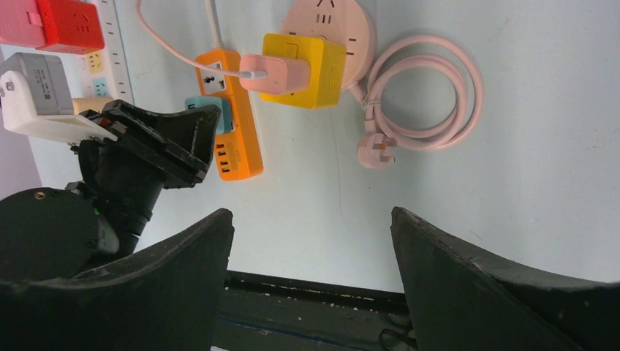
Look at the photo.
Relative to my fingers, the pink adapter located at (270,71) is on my left.
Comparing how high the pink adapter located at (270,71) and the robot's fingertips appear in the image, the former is higher.
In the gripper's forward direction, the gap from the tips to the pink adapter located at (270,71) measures 0.129 m.
